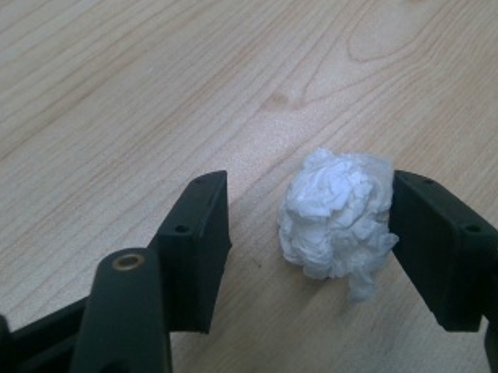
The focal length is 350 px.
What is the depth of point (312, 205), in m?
0.084
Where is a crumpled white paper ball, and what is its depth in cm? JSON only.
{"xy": [338, 211], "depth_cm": 8.4}
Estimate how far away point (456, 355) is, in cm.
11.4
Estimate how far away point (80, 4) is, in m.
0.139
